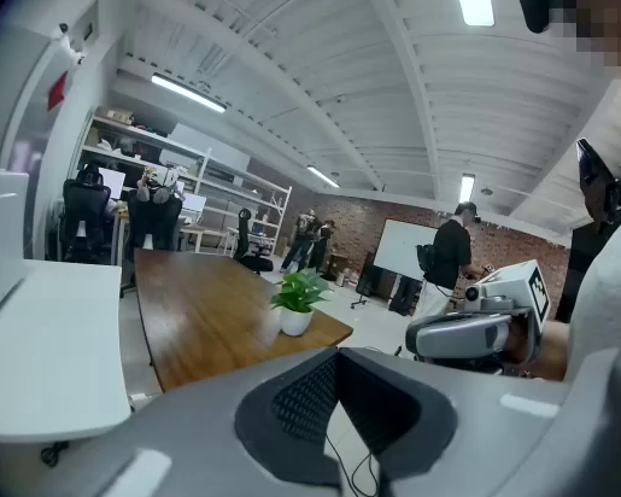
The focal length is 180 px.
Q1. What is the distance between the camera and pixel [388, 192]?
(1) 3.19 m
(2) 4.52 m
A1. (2) 4.52 m

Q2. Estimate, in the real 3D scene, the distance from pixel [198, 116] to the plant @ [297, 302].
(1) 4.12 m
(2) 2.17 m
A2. (1) 4.12 m

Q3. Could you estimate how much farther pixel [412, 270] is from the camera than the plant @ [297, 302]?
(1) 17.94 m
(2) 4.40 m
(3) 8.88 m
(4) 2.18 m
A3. (4) 2.18 m

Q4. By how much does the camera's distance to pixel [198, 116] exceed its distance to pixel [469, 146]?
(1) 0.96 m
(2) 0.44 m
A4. (1) 0.96 m

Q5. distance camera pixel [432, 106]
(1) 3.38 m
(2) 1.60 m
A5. (2) 1.60 m

